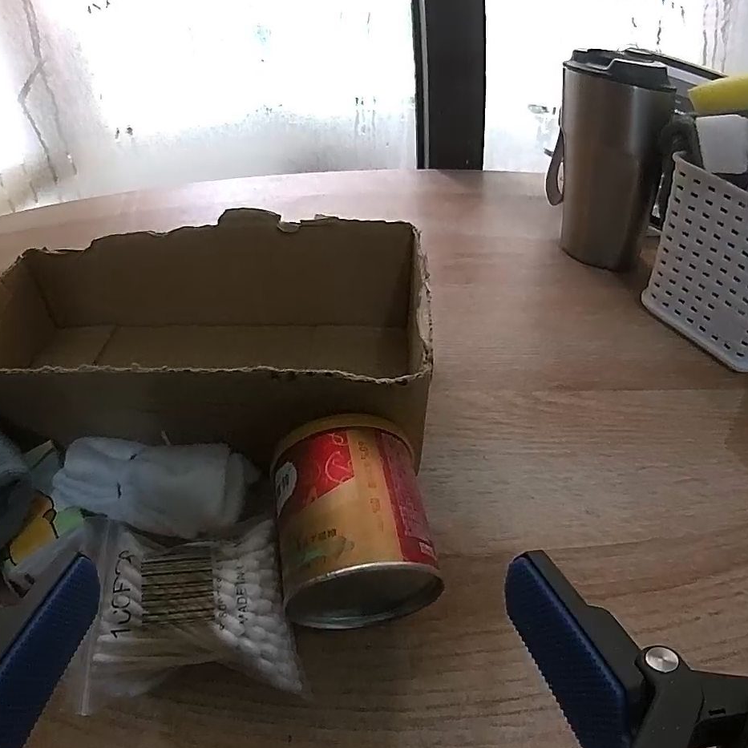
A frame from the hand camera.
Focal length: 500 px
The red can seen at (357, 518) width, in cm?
Something like 5.1 cm.
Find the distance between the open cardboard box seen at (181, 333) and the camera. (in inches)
12.2 in from the camera.
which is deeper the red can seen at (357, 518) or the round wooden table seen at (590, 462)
The round wooden table is further.
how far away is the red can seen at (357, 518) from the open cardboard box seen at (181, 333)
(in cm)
~20.3 cm
